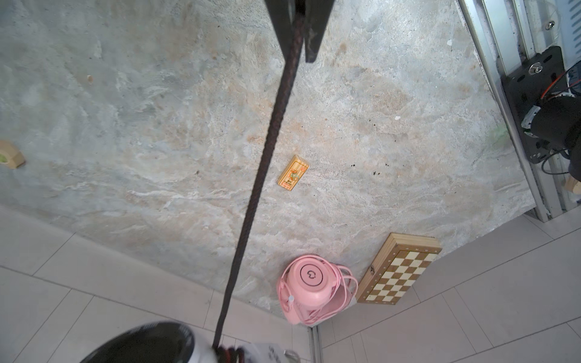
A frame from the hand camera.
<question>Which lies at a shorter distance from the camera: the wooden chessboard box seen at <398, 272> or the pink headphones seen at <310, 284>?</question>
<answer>The pink headphones is nearer.</answer>
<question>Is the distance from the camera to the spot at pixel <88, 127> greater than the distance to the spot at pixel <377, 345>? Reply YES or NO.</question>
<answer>NO</answer>
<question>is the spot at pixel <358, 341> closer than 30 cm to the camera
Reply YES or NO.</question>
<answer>NO</answer>
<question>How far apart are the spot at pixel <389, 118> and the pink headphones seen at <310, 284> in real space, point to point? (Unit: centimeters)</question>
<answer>34.6 cm</answer>
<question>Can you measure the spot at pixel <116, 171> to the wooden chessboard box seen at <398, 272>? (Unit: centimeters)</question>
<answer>~62.5 cm</answer>
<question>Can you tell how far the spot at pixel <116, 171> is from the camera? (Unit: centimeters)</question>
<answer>34.6 cm, roughly.</answer>
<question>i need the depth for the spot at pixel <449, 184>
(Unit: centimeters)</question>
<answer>The depth is 41.6 cm.</answer>
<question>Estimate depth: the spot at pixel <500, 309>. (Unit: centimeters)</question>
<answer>About 46.6 cm.</answer>
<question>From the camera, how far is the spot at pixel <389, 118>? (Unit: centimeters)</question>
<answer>The spot at pixel <389, 118> sits about 33.3 cm away.</answer>
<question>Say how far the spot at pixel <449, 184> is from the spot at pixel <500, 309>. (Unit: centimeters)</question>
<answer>It's about 31.4 cm.</answer>
